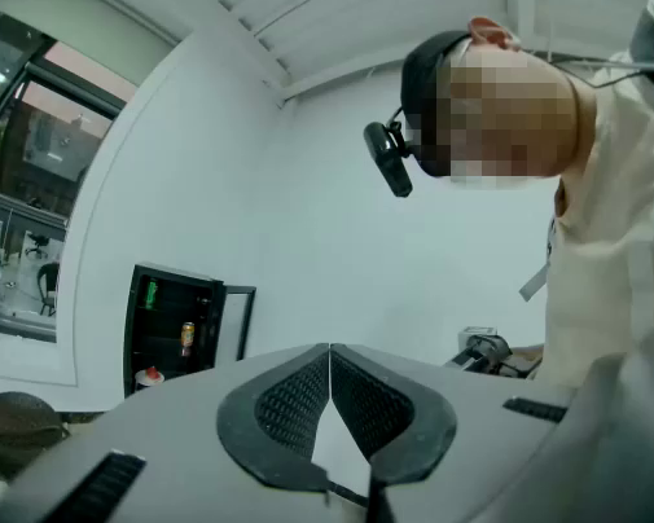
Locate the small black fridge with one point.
169,333
